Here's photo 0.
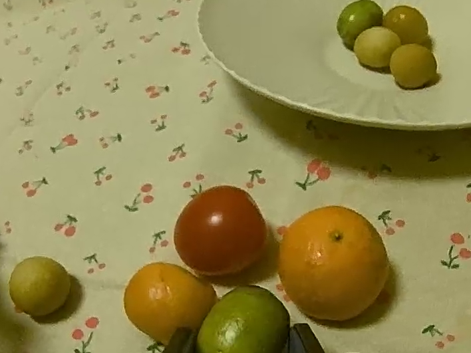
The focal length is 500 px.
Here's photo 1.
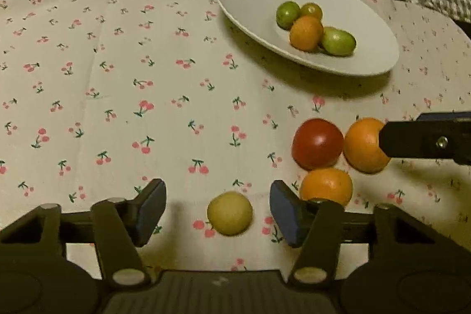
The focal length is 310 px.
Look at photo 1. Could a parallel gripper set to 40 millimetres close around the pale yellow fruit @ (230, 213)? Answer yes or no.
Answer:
Yes.
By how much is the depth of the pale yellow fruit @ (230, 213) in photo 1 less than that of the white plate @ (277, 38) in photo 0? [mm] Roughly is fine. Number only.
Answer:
112
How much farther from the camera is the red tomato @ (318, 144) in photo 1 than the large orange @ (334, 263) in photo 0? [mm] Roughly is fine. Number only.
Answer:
37
